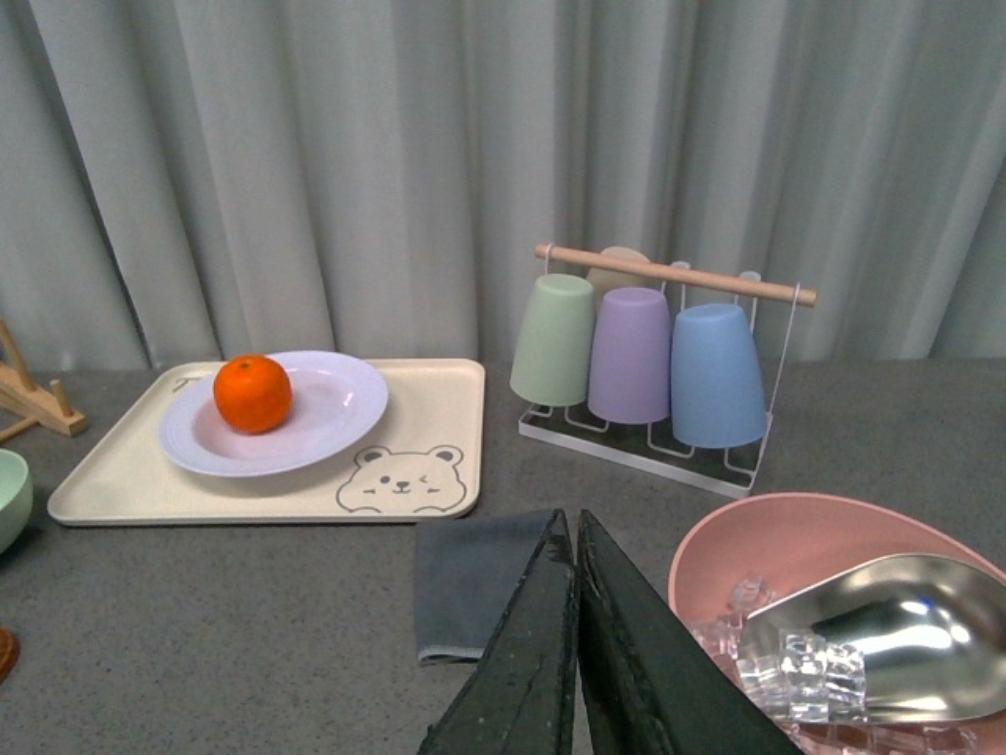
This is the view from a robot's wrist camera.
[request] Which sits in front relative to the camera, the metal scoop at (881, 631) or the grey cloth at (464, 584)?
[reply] metal scoop
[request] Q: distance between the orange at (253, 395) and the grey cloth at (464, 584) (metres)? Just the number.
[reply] 0.30
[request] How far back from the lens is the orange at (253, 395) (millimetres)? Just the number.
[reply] 618
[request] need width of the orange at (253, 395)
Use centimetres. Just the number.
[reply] 7
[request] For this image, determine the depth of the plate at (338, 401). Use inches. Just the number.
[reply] 28
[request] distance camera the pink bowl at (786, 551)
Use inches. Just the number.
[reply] 16
